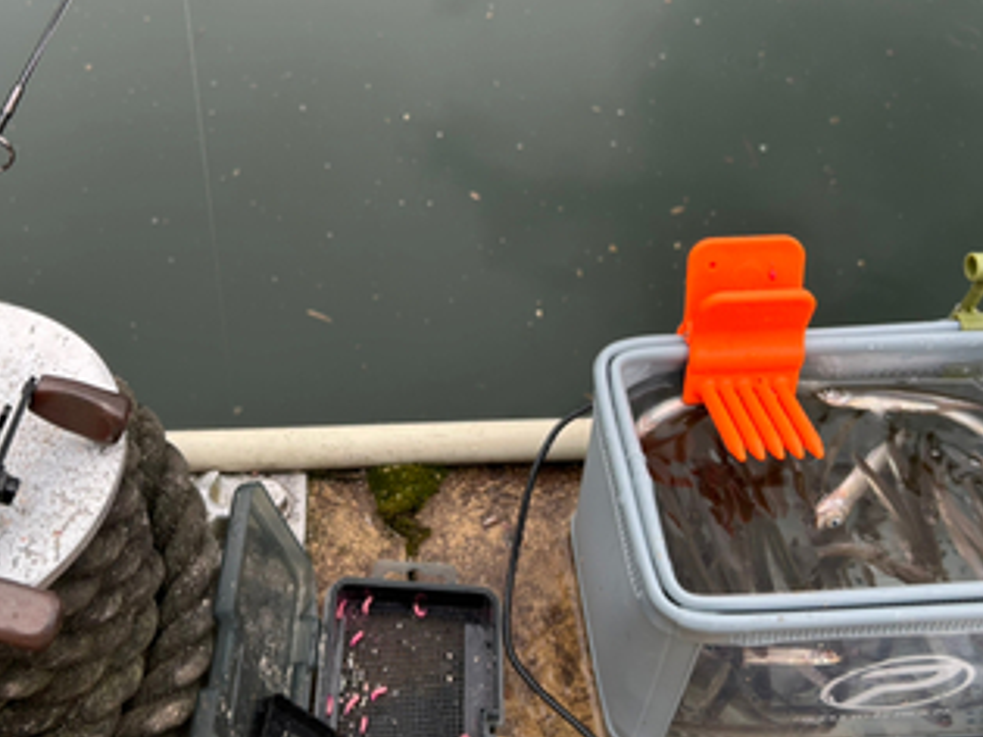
1. How far back from the lens is the metal pipe located at [376, 445]?
Maybe 543 millimeters.
2. Is the spot at [834, 616] nearer than 800 millimeters to the camera or not? (yes/no)
yes
3. I'm trying to tell which is farther from the camera, the small silver fish located at [940, 410] or the spot at [485, 438].
The spot at [485, 438] is further.
4. From the viewpoint of this shot, is the spot at [947, 616] under 900 millimeters away? (yes/no)
yes
5. Between the metal pipe located at [376, 445] and the small silver fish located at [940, 410], how far is it?
Roughly 227 millimeters.
6. Taking 210 millimeters as the threshold, is the spot at [881, 341] beyond it from the camera? (yes/no)
yes
